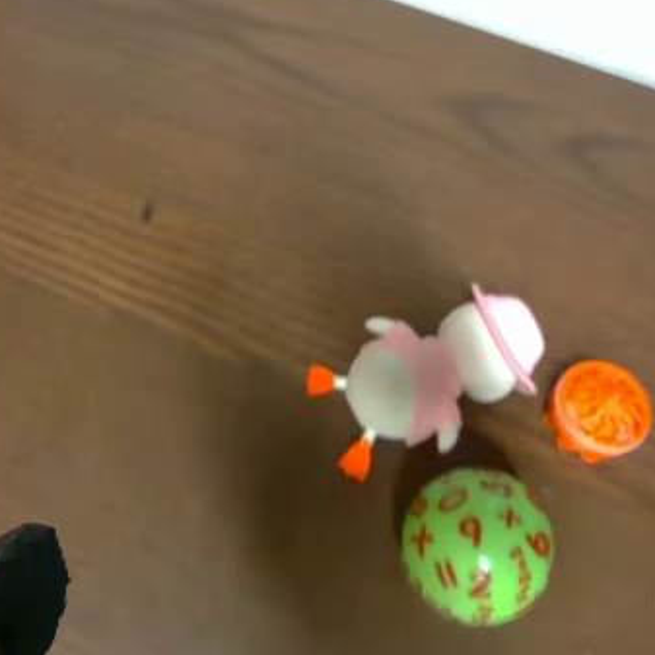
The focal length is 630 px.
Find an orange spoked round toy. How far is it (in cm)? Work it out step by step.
Location: (601, 416)
Edges: (577, 363), (619, 455)
Size in pixels = √((619 − 577)² + (455 − 363)²) = 101 px
Real size ≈ 5.3 cm
Depth = focal length × real size ÷ size in pixels = 630 × 5.3 ÷ 101 = 33.1 cm
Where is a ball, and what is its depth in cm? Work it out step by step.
Location: (479, 541)
Edges: (478, 469), (478, 624)
Size in pixels = 624 − 469 = 155 px
Real size ≈ 6.3 cm
Depth = focal length × real size ÷ size in pixels = 630 × 6.3 ÷ 155 = 25.6 cm
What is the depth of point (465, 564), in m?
0.251
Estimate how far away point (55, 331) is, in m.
0.338
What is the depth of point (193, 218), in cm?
38.5
